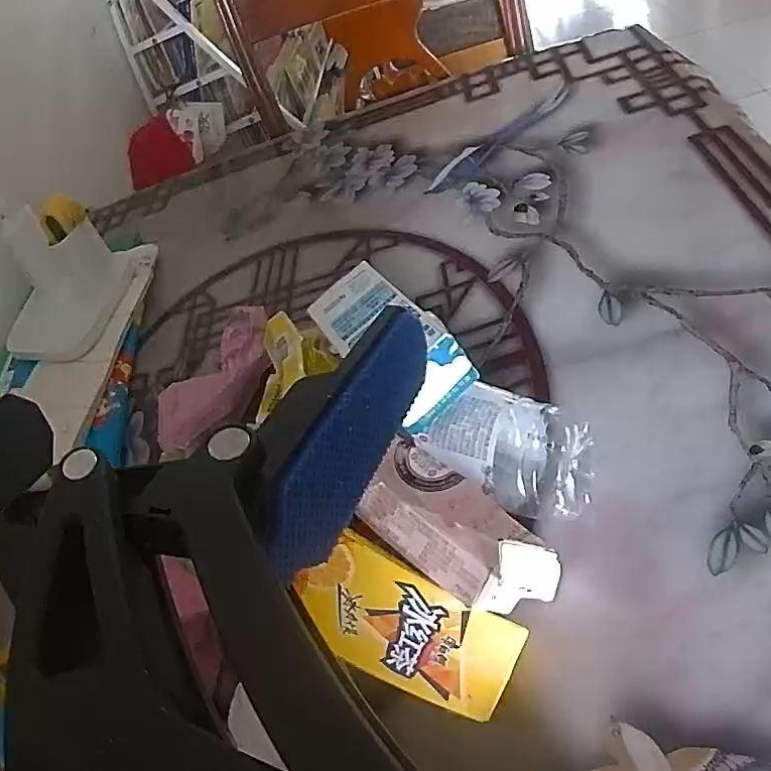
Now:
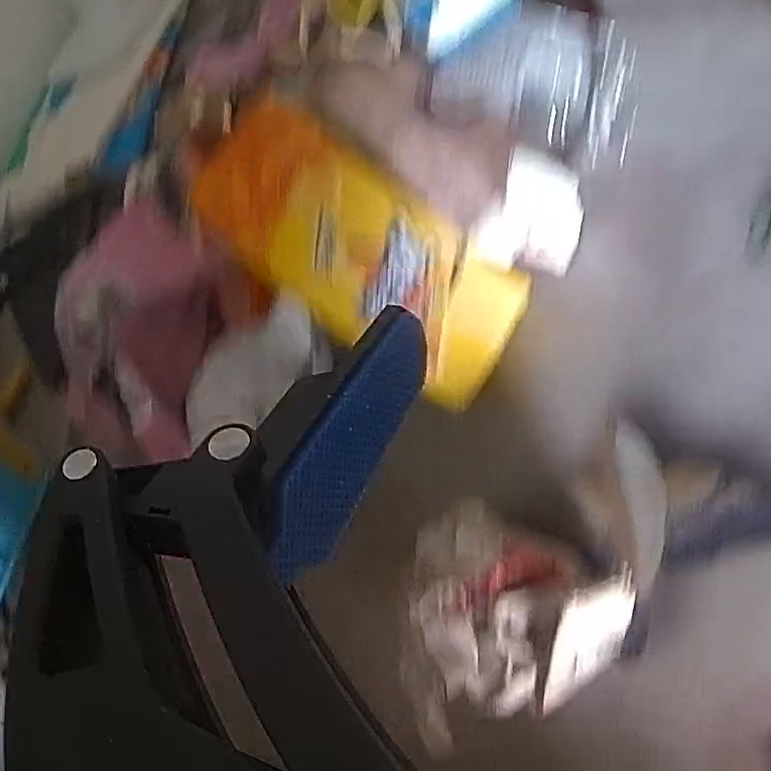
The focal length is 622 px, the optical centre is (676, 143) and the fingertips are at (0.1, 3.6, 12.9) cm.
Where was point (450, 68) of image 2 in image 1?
[423, 438]
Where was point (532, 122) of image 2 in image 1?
[506, 490]
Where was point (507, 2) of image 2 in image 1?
[467, 382]
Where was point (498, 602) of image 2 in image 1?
out of view
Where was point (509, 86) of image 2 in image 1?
[480, 453]
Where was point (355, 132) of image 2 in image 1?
[352, 515]
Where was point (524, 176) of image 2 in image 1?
[512, 554]
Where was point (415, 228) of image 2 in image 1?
[424, 598]
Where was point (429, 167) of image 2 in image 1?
[423, 540]
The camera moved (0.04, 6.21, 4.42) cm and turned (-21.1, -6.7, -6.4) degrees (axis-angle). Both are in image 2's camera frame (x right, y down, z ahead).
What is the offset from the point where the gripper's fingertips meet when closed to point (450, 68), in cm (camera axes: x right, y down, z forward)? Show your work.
Match in image 1: (423, 438)
Lens distortion: too large to triangulate
Depth by eye ≈ 27.5 cm
Right of the camera ≈ -10.6 cm
Down from the camera ≈ -3.5 cm
From the fingertips = (right, down, depth) − fingertips = (-10.6, -3.5, 27.5) − (0.1, 3.6, 12.9) = (-10.7, -7.1, 14.6) cm
Would the fingertips close on that exact spot? no
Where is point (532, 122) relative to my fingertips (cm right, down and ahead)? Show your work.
Match in image 1: (506, 490)
Lens distortion: too large to triangulate
Depth by eye ≈ 26.4 cm
Right of the camera = (x − centre x) × depth / focal length = (532 − 676) × 26.4 / 622 = -6.1 cm
Down from the camera = (y − centre y) × depth / focal length = (122 − 143) × 26.4 / 622 = -0.9 cm
From the fingertips = (right, down, depth) − fingertips = (-6.1, -0.9, 26.4) − (0.1, 3.6, 12.9) = (-6.2, -4.5, 13.5) cm
Would the fingertips close on that exact spot? no
